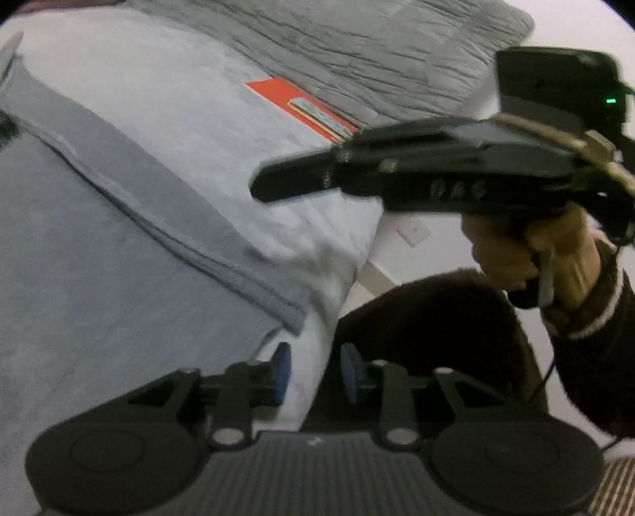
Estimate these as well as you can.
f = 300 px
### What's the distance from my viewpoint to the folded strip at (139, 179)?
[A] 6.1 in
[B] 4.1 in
[A]

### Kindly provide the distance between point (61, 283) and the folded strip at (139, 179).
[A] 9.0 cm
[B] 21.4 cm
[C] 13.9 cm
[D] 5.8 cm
[A]

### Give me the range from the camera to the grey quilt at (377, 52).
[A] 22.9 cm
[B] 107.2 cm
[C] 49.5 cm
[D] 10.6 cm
[C]

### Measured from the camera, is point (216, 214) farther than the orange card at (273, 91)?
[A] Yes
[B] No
[B]

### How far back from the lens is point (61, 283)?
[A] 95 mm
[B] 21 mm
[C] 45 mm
[A]

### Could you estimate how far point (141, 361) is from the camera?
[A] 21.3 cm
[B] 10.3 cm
[B]

